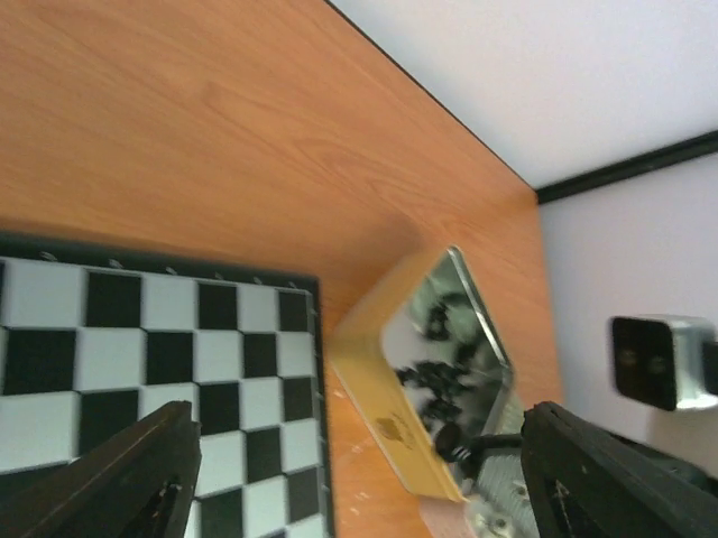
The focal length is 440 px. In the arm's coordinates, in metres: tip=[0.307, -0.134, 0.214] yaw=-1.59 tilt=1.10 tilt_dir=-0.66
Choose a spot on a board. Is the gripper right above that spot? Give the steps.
Board: at (113, 333)
Going straight down, the gripper lands at: (70, 432)
Offset right in the picture ≈ 0.011 m
Offset up in the picture ≈ 0.050 m
Picture right, in the arm's axes = (cos(yaw), sin(yaw)) = (cos(-1.59), sin(-1.59)) = (-0.019, -1.000)
Picture up, in the arm's axes = (-sin(yaw), cos(yaw)) = (1.000, -0.019)
Move = offset right × picture right + offset up × picture up = 0.011 × (-0.019, -1.000) + 0.050 × (1.000, -0.019) = (0.050, -0.012) m
Target = tip + move = (0.307, -0.134) + (0.050, -0.012) = (0.357, -0.146) m
Length of the move = √(0.050² + (-0.012)²) = 0.051 m
Lined up (within 0.02 m)? 0.051 ≥ 0.02, so no
